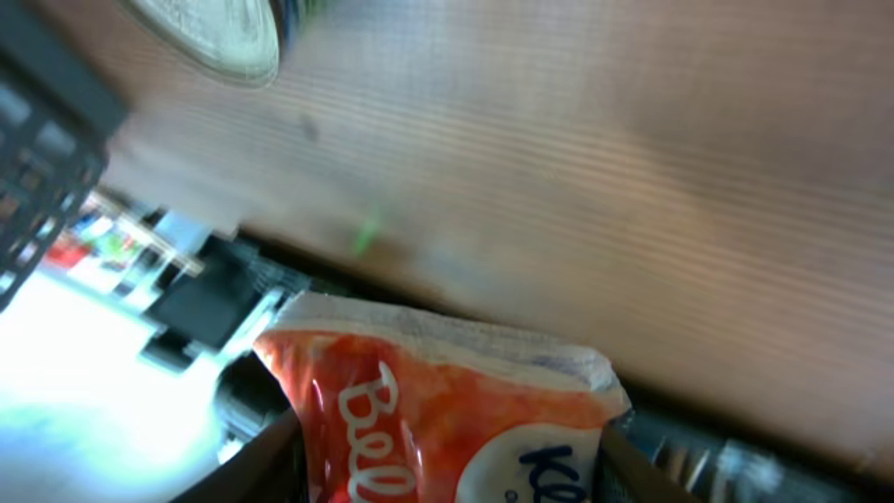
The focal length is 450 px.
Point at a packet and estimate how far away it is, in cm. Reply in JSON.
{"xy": [454, 410], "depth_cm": 8.2}
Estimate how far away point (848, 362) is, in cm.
18.1
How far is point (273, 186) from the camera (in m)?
0.325
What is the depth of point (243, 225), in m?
0.470
